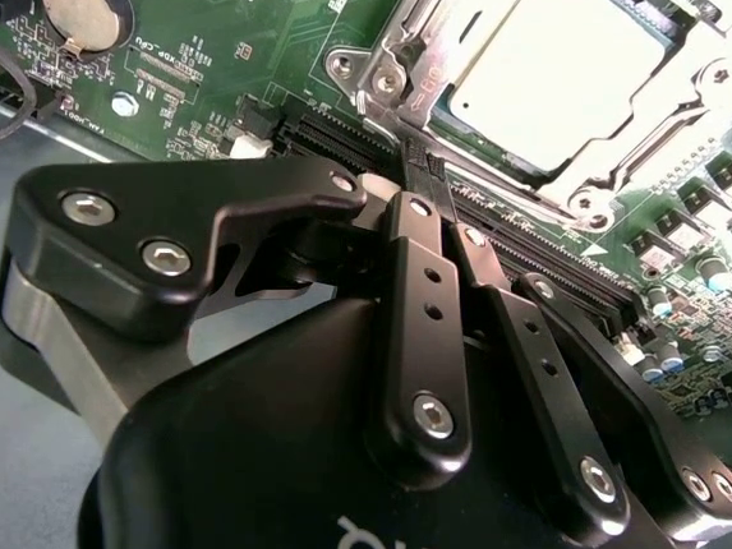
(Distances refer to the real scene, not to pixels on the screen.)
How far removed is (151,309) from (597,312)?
0.537ft

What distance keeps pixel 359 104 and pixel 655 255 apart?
0.107 metres

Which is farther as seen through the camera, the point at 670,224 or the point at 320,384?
the point at 670,224

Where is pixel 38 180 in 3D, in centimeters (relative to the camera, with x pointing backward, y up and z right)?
(-7.4, 1.4, -4.8)

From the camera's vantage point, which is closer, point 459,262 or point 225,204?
point 225,204

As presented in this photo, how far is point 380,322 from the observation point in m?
0.088

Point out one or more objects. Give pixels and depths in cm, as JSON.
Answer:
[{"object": "cpu", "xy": [551, 70], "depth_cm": 12.7}]

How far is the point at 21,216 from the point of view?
0.231 feet

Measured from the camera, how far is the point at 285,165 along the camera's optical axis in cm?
11.2

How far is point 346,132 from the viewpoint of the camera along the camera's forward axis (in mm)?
153

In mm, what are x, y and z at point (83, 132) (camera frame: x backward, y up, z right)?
(-165, 47, -92)

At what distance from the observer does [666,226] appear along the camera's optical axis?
0.158 metres

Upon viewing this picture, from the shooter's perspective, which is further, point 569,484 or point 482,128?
point 482,128

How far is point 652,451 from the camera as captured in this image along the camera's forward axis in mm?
91

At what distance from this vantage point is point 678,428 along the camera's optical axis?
98 millimetres

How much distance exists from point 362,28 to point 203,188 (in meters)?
0.071

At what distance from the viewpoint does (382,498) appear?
0.208 ft

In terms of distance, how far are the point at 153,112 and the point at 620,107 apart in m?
0.137
